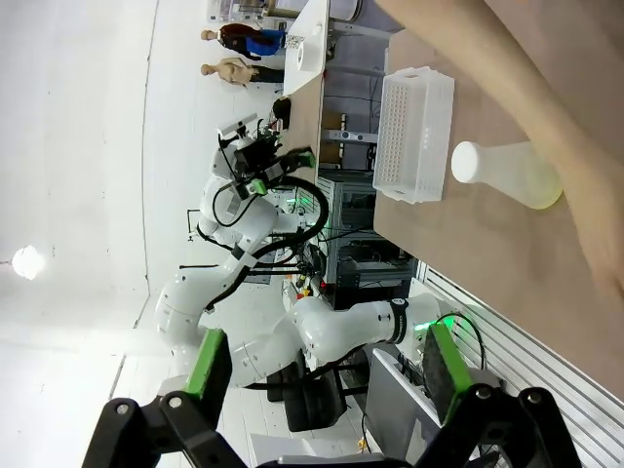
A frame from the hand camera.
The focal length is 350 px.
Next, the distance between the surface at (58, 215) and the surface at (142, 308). 1.82 m
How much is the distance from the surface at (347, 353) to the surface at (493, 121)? 0.61 m
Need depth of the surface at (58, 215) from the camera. 4.05 m
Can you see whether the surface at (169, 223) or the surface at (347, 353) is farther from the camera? the surface at (169, 223)
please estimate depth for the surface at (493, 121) 0.55 m
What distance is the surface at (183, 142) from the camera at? 4.49 m
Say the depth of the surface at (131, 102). 4.10 m
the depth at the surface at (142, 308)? 4.37 m
